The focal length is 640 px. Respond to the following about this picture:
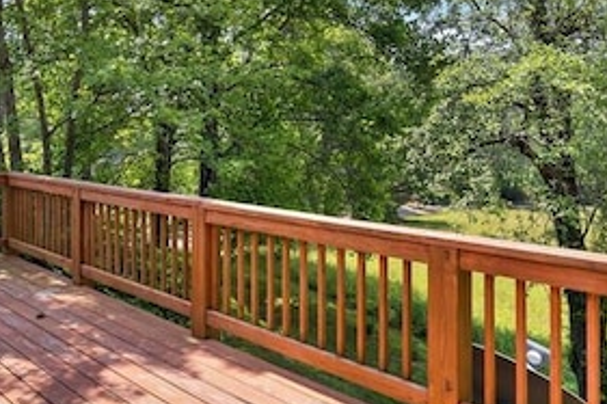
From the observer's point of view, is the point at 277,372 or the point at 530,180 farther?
the point at 530,180

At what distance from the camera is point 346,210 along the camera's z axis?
8.90 meters

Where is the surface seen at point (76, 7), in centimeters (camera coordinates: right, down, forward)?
(-266, -228, 720)

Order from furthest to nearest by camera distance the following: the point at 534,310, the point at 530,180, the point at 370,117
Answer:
the point at 534,310
the point at 370,117
the point at 530,180

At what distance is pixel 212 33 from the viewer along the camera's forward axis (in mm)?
7848

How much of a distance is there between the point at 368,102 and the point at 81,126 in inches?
145

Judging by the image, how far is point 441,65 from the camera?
25.6 feet

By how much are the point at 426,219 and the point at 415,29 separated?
275 centimetres

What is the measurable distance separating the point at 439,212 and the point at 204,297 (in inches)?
141

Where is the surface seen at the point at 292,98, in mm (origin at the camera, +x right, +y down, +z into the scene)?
(-153, -1400, 8463)

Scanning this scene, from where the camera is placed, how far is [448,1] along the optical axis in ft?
24.6

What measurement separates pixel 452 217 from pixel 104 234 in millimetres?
3420

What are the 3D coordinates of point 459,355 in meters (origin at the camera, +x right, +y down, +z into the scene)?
(0.61, 0.59, 2.67)

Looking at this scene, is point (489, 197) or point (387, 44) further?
point (387, 44)

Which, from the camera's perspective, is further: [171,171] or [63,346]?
[171,171]

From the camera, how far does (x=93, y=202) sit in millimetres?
4873

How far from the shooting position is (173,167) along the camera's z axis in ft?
28.4

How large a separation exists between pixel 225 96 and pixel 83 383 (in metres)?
4.52

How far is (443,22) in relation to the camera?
7705 millimetres

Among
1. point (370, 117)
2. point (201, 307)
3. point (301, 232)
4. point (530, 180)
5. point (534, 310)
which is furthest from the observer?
point (534, 310)

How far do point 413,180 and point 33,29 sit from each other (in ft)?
15.3

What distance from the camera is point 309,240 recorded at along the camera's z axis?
3226mm

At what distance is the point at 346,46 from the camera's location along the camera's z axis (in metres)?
8.53
